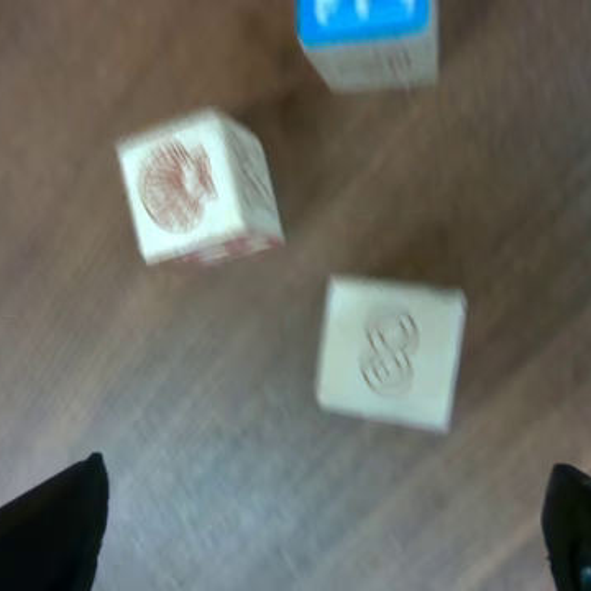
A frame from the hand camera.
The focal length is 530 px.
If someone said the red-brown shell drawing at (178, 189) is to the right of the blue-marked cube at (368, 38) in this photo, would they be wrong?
Yes
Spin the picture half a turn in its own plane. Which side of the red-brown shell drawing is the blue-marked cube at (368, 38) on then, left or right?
Left
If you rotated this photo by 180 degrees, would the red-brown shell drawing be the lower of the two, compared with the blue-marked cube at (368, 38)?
No
